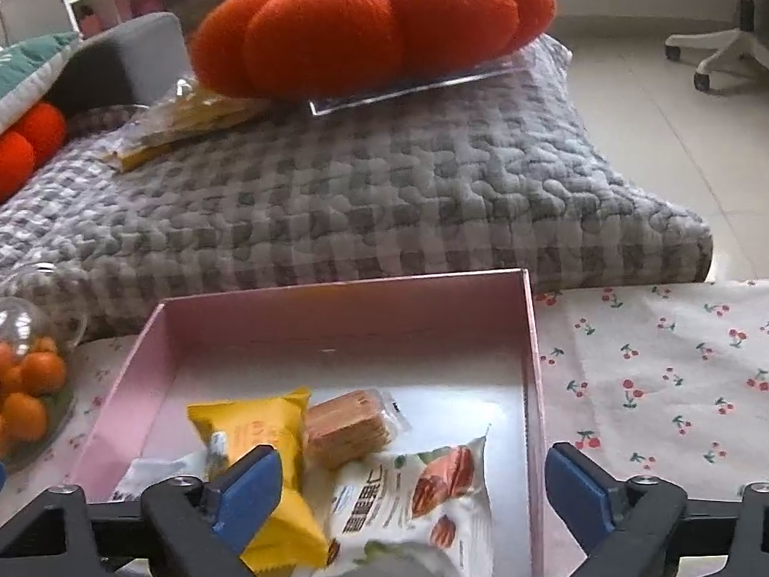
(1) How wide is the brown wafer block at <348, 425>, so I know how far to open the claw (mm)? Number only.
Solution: 37
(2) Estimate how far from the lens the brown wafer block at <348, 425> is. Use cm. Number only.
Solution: 27.0
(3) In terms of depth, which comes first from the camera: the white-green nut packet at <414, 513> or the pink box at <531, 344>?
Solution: white-green nut packet
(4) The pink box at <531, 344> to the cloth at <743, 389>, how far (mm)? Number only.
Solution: 133
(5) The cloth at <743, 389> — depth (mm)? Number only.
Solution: 273
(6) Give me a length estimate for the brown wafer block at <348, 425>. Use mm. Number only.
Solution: 54
